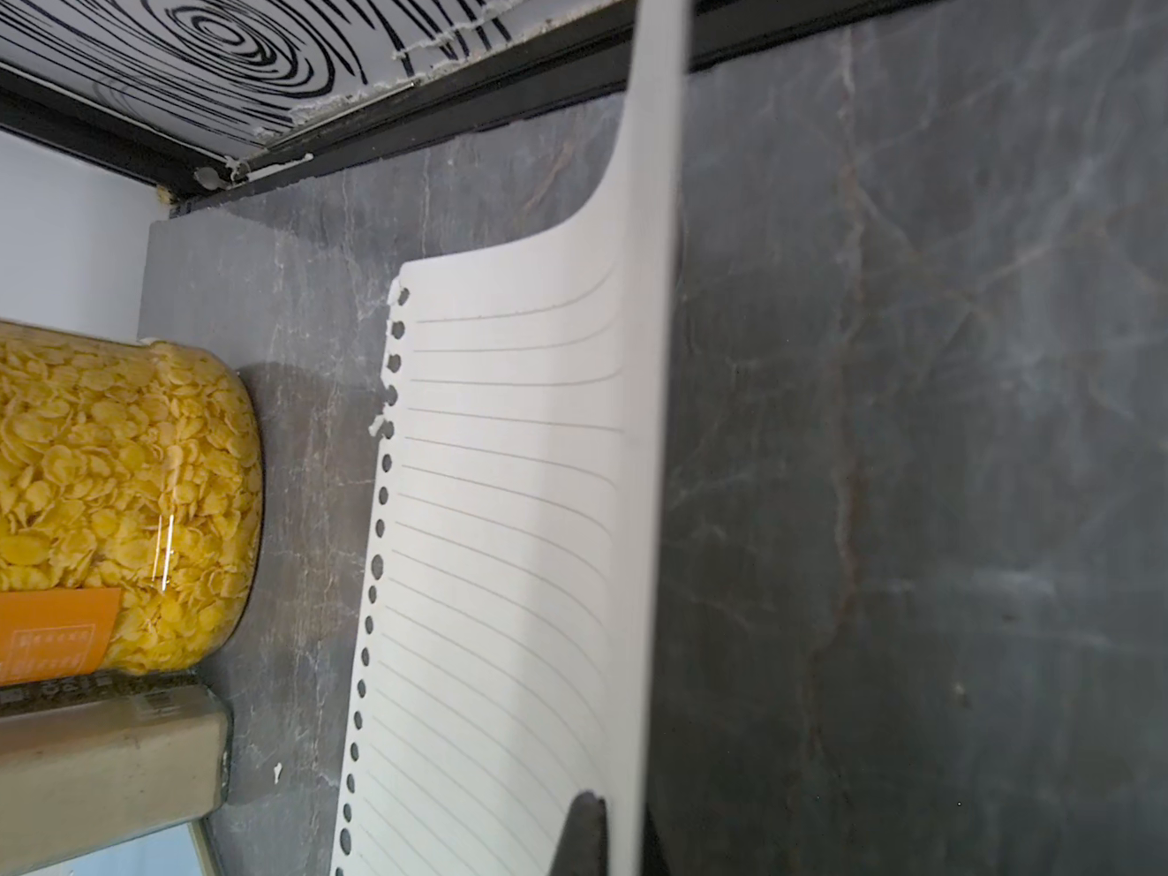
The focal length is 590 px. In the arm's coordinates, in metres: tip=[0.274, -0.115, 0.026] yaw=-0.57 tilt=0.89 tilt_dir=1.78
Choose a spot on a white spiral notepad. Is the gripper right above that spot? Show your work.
White spiral notepad: pixel (499, 696)
Where the gripper would land: (678, 789)
Gap right in the image ≈ -0.050 m
Gap up in the image ≈ 0.010 m
Image right, in the arm's axes = (cos(yaw), sin(yaw)) = (cos(-0.57), sin(-0.57)) = (0.842, -0.540)
Image up, in the arm's axes = (-sin(yaw), cos(yaw)) = (0.540, 0.842)
Move = gap right * image right + gap up * image up = -0.050 * (0.842, -0.540) + 0.010 * (0.540, 0.842) = (-0.037, 0.035) m
Goal = tip + move = (0.274, -0.115) + (-0.037, 0.035) = (0.237, -0.080) m
Length of the move = sqrt((-0.037)^2 + 0.035^2) = 0.051 m
Lined up (within 0.02 m)? 0.051 >= 0.02, so no
